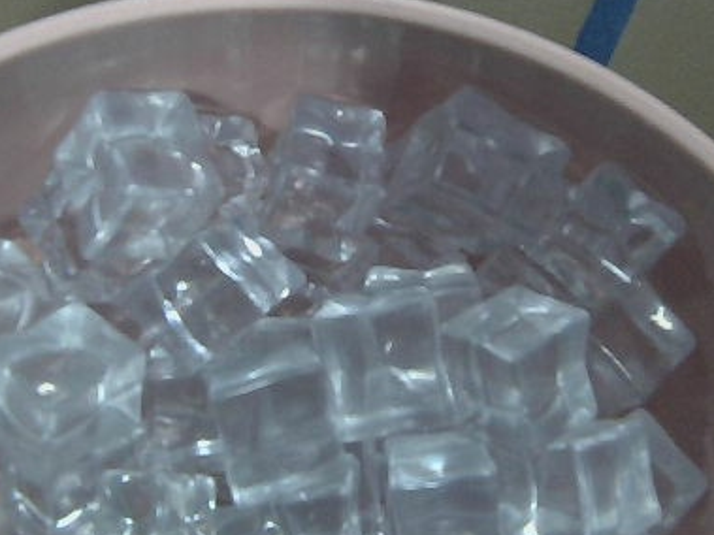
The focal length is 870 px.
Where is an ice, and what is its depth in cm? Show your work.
Pixel: (441, 500)
Edge pixels: (395, 527), (495, 509)
Size in the image = √((495 - 395)² + (527 - 509)²) = 102 px
Actual size ≈ 1.9 cm
Depth = focal length · actual size / size in the image = 870 · 1.9 / 102 = 16.2 cm
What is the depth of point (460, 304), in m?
0.169
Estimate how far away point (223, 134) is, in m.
0.163
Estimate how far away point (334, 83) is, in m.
0.161
